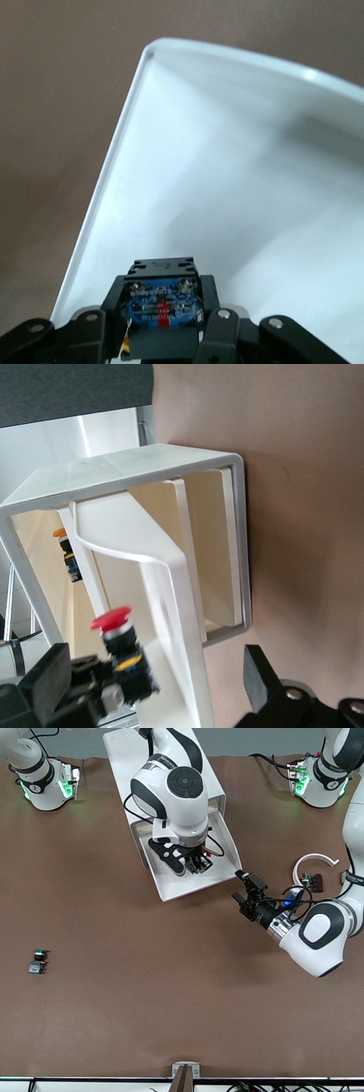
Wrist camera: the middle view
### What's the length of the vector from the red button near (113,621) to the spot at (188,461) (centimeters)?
About 20.5 centimeters.

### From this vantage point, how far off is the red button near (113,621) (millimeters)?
About 318 millimeters.

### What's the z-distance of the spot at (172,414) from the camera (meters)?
About 0.598 meters.

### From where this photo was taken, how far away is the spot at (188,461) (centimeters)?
About 35.4 centimeters.

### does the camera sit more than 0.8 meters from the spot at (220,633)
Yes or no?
No.

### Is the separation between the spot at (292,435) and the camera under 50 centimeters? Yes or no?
Yes.

